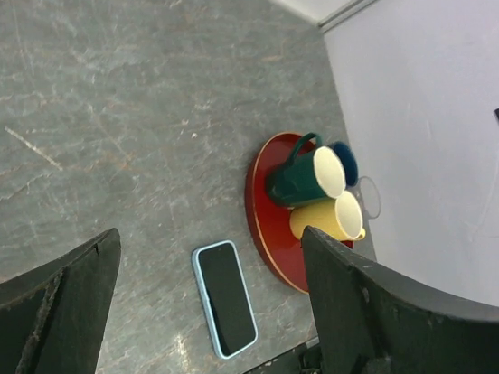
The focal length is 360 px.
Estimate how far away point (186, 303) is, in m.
0.46
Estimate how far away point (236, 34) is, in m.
0.67
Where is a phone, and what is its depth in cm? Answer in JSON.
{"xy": [216, 263], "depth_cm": 49.6}
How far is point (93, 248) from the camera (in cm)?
11.6
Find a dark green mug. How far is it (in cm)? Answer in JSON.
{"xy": [309, 177], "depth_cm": 53.0}
